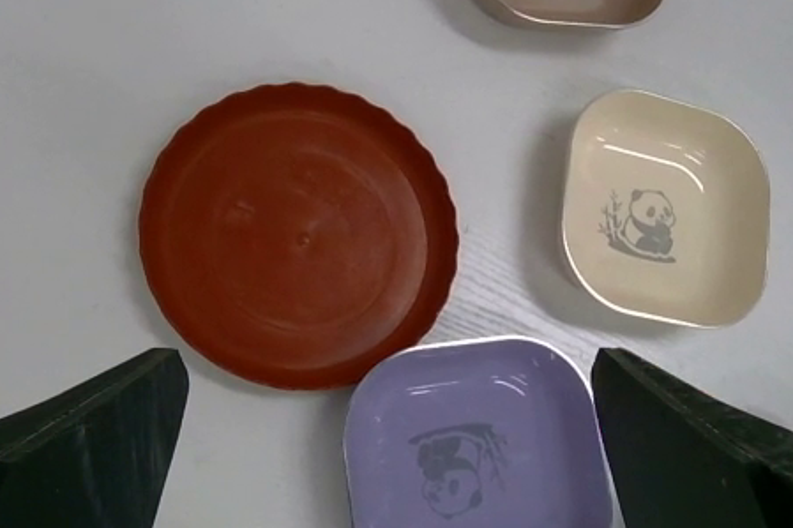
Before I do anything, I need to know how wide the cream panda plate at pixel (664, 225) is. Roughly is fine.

Around 13 centimetres

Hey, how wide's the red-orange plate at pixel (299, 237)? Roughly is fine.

Around 17 centimetres

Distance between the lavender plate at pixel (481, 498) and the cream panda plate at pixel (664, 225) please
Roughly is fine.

Around 22 centimetres

